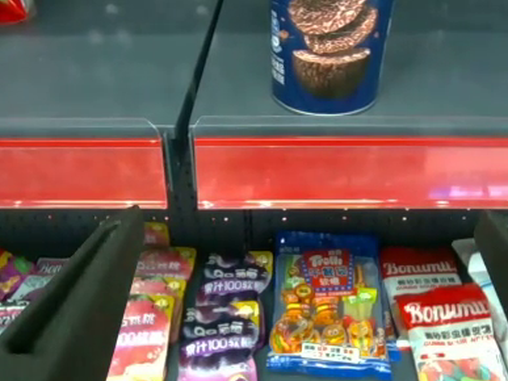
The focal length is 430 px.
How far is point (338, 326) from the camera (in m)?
0.577
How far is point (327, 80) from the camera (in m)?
0.260
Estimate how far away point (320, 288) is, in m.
0.614
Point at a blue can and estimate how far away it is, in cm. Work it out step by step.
Location: (328, 30)
Opposite edges: (272, 57), (382, 57)
Size in the image = 382 - 272 = 110 px
Real size ≈ 6.7 cm
Distance from the camera = focal length · real size / size in the image = 430 · 6.7 / 110 = 26.2 cm
